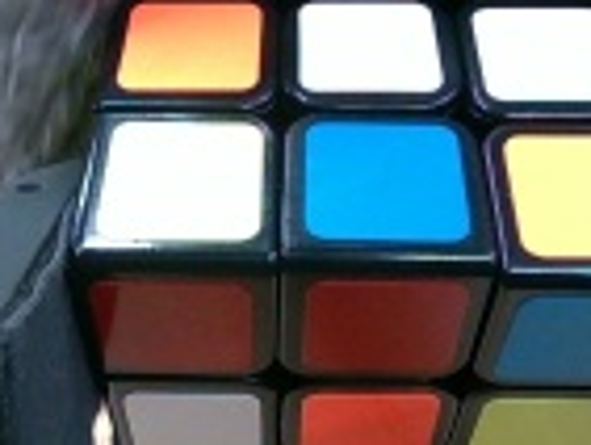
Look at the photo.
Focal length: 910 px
Prompt: As seen in the photo, which lies farther from the camera: the spot at (295, 266) or the spot at (10, 115)?
Response: The spot at (10, 115)

Prompt: Please compute the straight-line distance between the spot at (295, 266) and the spot at (144, 371). No need to be exact. Say it as you would aloud.
Response: Two centimetres

Prompt: What's the depth of the spot at (425, 107) in this frame? No need to be exact. Say it as you would aloud.
Response: Nine centimetres

Prompt: Would you say the spot at (144, 371) sits under 20 centimetres away from the camera?
Response: Yes

Prompt: For this image, determine the depth of the spot at (207, 316). No need to be exact. Say it as you would aloud.
Response: Eight centimetres

Prompt: How far is the spot at (396, 329) from me, looking through this camera? No need to be exact. Say it as you would aloud.
Response: Eight centimetres

Prompt: Need depth of the spot at (576, 367) from the camera. No need to be exact. Say it as you would aloud.
Response: Nine centimetres

Prompt: Kindly provide the distance between the spot at (576, 367) and the spot at (396, 329). No need to be exact. Say it as you would aloud.
Response: Two centimetres

